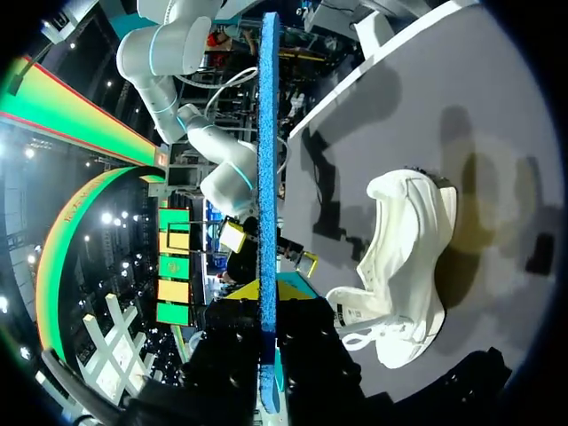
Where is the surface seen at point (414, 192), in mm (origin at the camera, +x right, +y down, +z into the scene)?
(146, -22, 161)

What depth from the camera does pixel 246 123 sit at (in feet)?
7.278

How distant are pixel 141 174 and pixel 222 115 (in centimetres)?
431.0

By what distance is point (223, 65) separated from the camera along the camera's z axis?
6.485 feet

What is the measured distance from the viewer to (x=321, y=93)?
206.1 cm

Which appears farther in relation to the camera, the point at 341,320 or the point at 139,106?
the point at 139,106

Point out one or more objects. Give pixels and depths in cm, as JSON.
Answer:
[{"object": "insole", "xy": [268, 159], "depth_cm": 6.5}]

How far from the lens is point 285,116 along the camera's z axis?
263.5 cm

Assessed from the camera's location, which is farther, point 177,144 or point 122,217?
point 122,217

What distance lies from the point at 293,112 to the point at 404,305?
3.194 meters

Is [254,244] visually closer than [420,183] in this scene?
No

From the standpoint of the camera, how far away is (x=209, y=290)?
6224 mm

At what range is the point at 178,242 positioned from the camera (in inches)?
89.10

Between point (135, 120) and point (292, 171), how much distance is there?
245.71 inches

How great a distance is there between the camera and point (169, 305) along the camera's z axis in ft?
18.500

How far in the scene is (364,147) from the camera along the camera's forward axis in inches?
14.24

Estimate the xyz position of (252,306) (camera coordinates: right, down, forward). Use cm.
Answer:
(-1.2, 4.5, 8.1)

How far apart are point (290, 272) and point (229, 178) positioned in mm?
482
